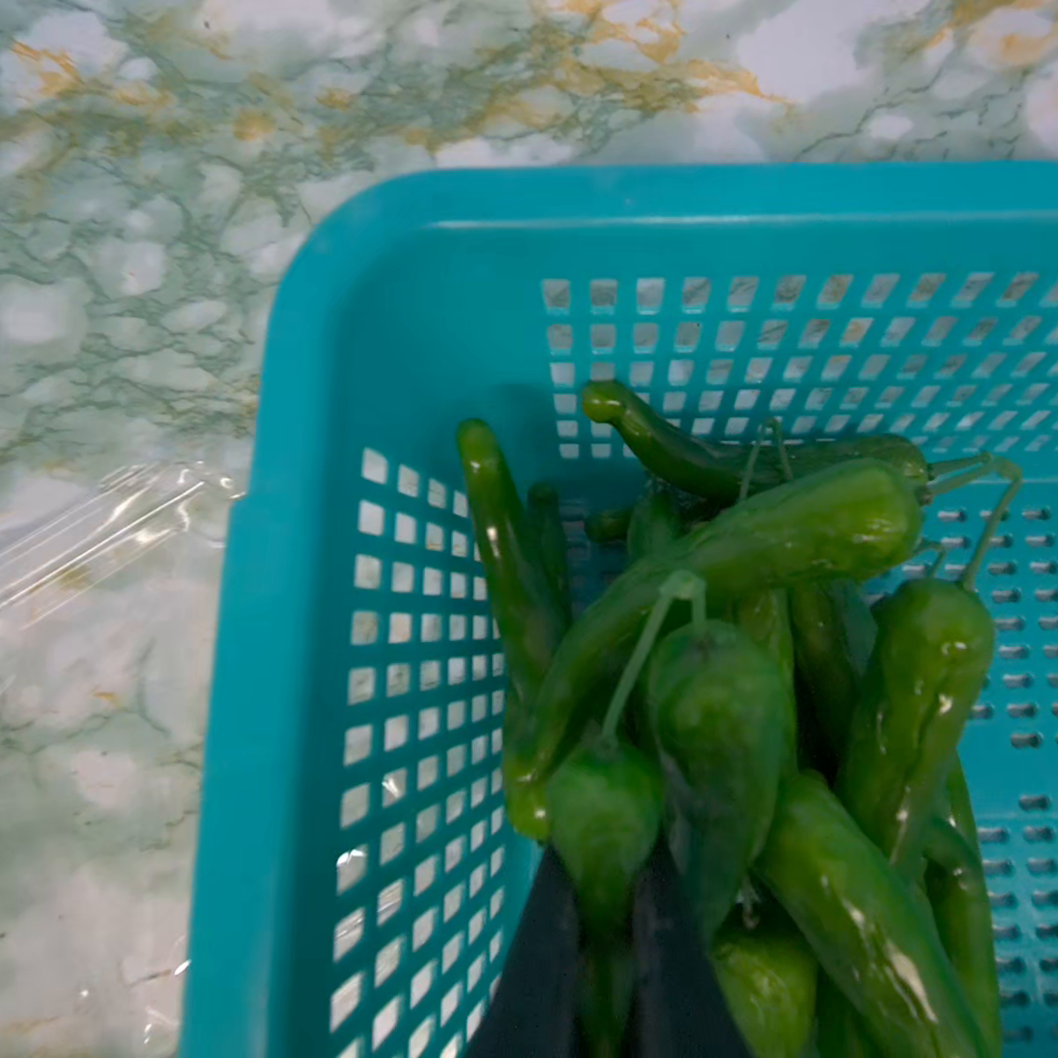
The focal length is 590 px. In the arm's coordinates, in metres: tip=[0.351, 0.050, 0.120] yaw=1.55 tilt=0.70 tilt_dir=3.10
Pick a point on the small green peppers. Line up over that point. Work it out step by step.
Small green peppers: at (770, 548)
Spot straight below the gripper: (586, 855)
Gap right in the picture ≈ 0.038 m
Gap up in the picture ≈ 0.051 m
Picture right, in the arm's axes = (cos(yaw), sin(yaw)) = (cos(1.55), sin(1.55)) = (0.021, 1.000)
Picture up, in the arm's axes = (-sin(yaw), cos(yaw)) = (-1.000, 0.021)
Move = gap right · picture right + gap up · picture up = 0.038 · (0.021, 1.000) + 0.051 · (-1.000, 0.021) = (-0.050, 0.039) m
New position = tip + move = (0.351, 0.050) + (-0.050, 0.039) = (0.301, 0.089) m
Distance to move = √((-0.050)² + 0.039²) = 0.063 m
Lined up already (within 0.02 m)? 0.063 ≥ 0.02, so no
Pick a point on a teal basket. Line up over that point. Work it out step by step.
Teal basket: at (338, 301)
Spot straight below the gripper: (586, 855)
Gap right in the picture ≈ -0.050 m
Gap up in the picture ≈ 0.093 m
Picture right, in the arm's axes = (cos(yaw), sin(yaw)) = (cos(1.55), sin(1.55)) = (0.021, 1.000)
Picture up, in the arm's axes = (-sin(yaw), cos(yaw)) = (-1.000, 0.021)
Move = gap right · picture right + gap up · picture up = -0.050 · (0.021, 1.000) + 0.093 · (-1.000, 0.021) = (-0.094, -0.048) m
New position = tip + move = (0.351, 0.050) + (-0.094, -0.048) = (0.257, 0.002) m
Distance to move = √((-0.094)² + (-0.048)²) = 0.106 m
Lined up already (within 0.02 m)? 0.106 ≥ 0.02, so no
